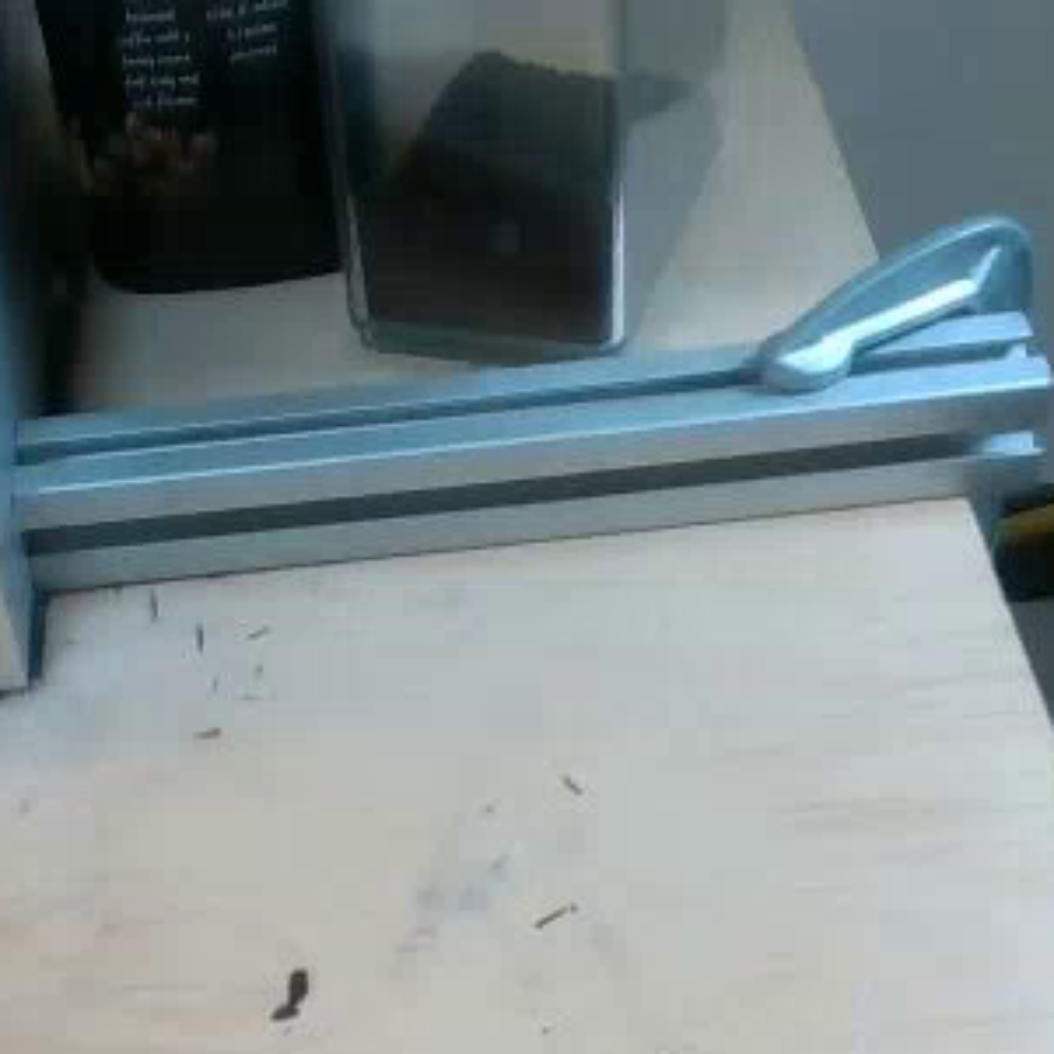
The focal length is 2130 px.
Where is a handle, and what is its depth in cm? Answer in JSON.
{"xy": [968, 267], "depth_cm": 49.8}
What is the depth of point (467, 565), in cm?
50.6
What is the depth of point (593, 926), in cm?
42.6
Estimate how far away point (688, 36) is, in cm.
55.9
